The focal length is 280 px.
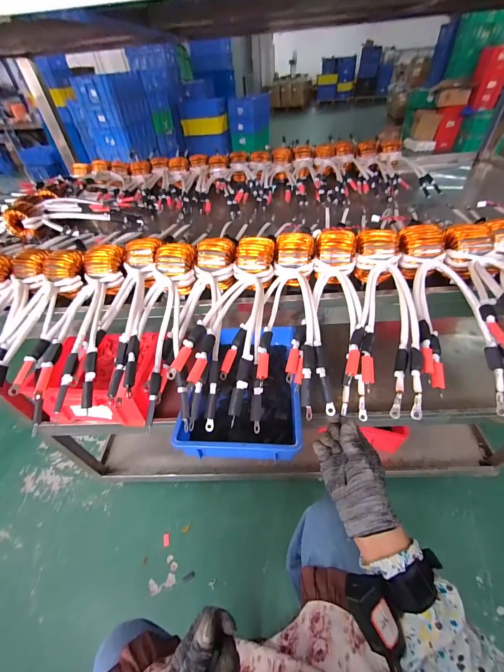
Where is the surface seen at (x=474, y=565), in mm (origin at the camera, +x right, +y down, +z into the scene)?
(761, 787, 967)

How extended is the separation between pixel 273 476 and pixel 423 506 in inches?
22.15

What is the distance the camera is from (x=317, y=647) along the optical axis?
1.430ft

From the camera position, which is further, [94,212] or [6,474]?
[6,474]

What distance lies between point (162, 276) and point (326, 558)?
1.929ft

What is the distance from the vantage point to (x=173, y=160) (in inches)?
36.49

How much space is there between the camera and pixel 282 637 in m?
0.499

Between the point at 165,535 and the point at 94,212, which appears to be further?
the point at 165,535

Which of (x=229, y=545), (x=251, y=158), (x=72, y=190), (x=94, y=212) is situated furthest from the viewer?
(x=229, y=545)

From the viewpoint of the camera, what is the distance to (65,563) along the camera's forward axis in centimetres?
101.3

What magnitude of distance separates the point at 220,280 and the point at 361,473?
13.55 inches

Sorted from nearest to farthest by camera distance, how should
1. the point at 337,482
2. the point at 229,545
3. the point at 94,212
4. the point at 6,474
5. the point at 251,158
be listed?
the point at 337,482 → the point at 94,212 → the point at 251,158 → the point at 229,545 → the point at 6,474

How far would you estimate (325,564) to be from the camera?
0.517 metres

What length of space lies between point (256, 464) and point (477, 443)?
0.861 m

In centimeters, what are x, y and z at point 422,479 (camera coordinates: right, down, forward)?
(65.3, 54.9, 108.0)

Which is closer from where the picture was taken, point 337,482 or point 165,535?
point 337,482

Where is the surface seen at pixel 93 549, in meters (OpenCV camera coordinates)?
(-0.586, 0.786, 1.042)

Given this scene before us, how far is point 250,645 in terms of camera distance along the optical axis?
1.591 ft

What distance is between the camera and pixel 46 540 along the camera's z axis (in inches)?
41.48

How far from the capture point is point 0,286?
0.493 meters

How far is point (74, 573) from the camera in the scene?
0.997 meters

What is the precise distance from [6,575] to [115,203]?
131.0 centimetres

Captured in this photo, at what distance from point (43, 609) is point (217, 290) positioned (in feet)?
4.121
